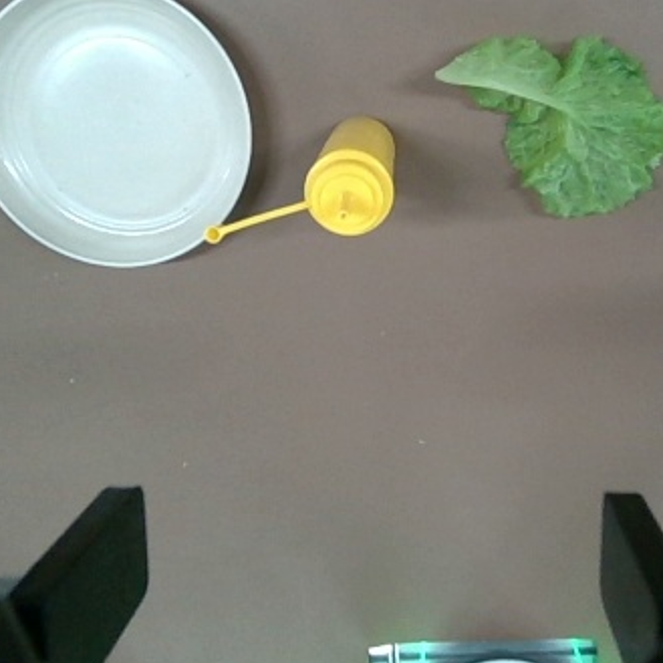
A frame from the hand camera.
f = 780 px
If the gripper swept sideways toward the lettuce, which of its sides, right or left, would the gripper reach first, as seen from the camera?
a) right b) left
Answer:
b) left
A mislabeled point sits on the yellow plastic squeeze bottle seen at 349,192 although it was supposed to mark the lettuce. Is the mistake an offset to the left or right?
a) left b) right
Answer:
a) left
